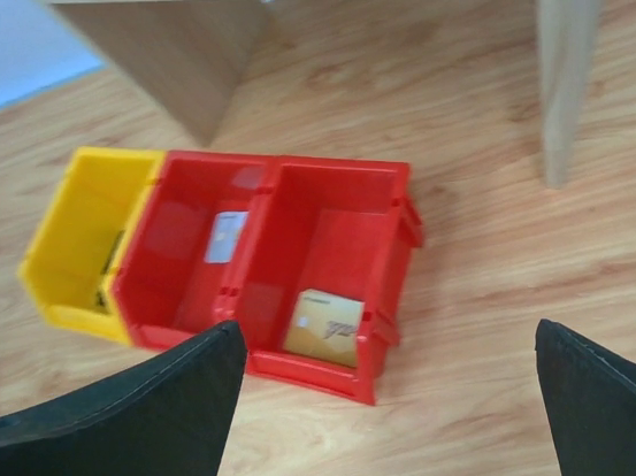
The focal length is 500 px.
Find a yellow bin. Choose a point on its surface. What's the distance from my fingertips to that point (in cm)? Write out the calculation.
Where the fingertips would meet: at (369, 333), depth ≈ 14.9 cm
Yellow bin: at (74, 255), depth ≈ 49.9 cm
Ahead = object depth - fingertip depth = 49.9 - 14.9 = 35.0 cm
Right of the fingertips ≈ -31.5 cm
Down from the fingertips ≈ -3.6 cm
Distance = √(ahead² + right² + down²) = √(35.0² + (-31.5)² + (-3.6)²) = 47.2 cm
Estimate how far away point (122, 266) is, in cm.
42.2
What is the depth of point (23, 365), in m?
0.523
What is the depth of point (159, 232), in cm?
44.7
